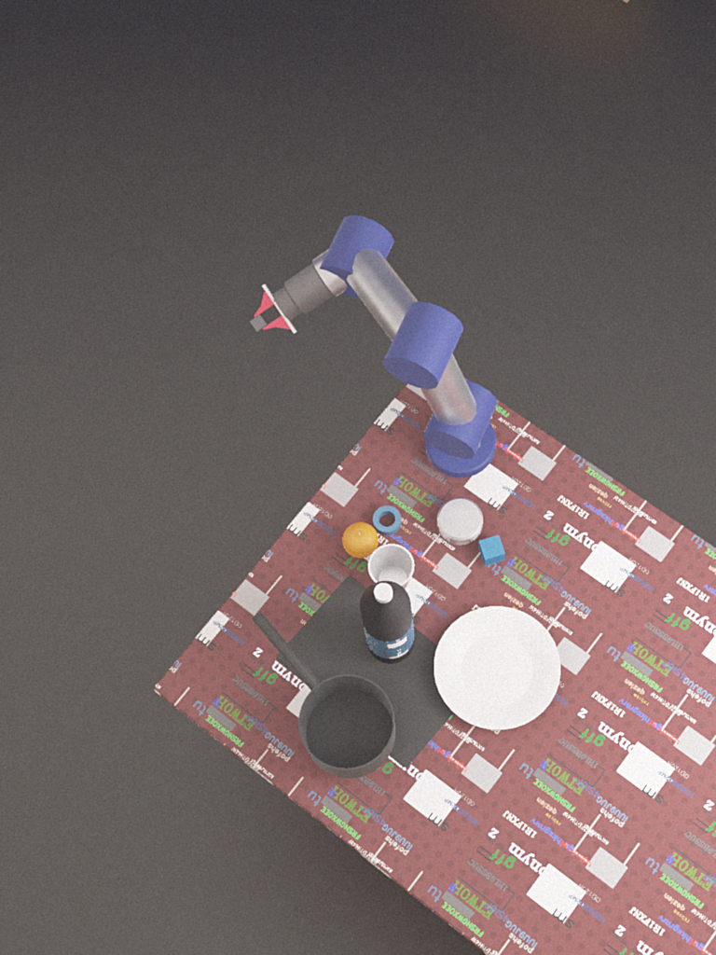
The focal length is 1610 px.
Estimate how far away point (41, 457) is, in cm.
400.1
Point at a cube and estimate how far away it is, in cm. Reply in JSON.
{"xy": [491, 550], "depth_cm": 298.2}
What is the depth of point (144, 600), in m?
3.852
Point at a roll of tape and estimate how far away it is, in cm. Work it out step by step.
Position in the image: (386, 511)
Edges: (387, 505), (387, 534)
Size in pixels = 534 − 505 = 29 px
True size ≈ 5.6 cm
Distance = focal length × true size / size in pixels = 1610 × 5.6 / 29 = 310.9 cm
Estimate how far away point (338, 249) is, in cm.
288.5
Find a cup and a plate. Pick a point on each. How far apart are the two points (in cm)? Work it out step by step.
Cup: pixel (392, 564), depth ≈ 301.5 cm
Plate: pixel (497, 668), depth ≈ 293.6 cm
Difference in the image plane ≈ 26.5 cm
Depth difference = 301.5 − 293.6 = 7.9 cm
Distance = √(difference in the image plane² + depth difference²) = √(26.5² + 7.9²) = 27.7 cm
